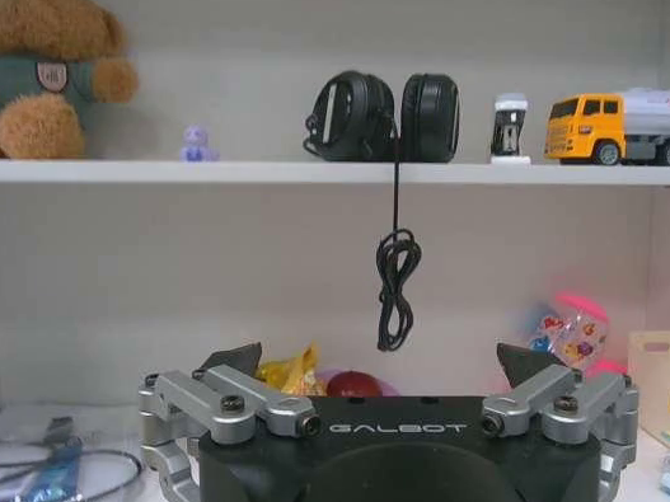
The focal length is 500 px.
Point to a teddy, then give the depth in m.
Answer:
[38,64], 0.572 m

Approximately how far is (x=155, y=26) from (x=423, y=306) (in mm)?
539

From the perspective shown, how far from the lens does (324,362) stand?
0.74m

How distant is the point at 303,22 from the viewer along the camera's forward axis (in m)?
0.68

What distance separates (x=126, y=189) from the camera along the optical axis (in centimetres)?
68.5

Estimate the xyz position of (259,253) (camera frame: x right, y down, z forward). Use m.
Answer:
(-0.106, 0.003, 0.710)

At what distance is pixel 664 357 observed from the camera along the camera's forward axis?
60.4 cm

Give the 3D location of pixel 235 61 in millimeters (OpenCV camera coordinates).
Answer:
(-135, -258, 676)

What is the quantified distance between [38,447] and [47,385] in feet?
0.57

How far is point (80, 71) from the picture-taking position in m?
0.59

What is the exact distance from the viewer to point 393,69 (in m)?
0.69

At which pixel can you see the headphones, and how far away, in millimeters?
[382,117], 477 millimeters

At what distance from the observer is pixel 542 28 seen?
701mm

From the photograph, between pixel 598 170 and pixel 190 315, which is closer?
pixel 598 170

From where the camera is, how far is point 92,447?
1.917 feet

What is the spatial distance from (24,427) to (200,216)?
1.094 feet

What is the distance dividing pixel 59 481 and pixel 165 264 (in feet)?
0.94

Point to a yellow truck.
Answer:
(642,126)

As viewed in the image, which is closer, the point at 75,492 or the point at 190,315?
the point at 75,492

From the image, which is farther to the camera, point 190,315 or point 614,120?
point 190,315
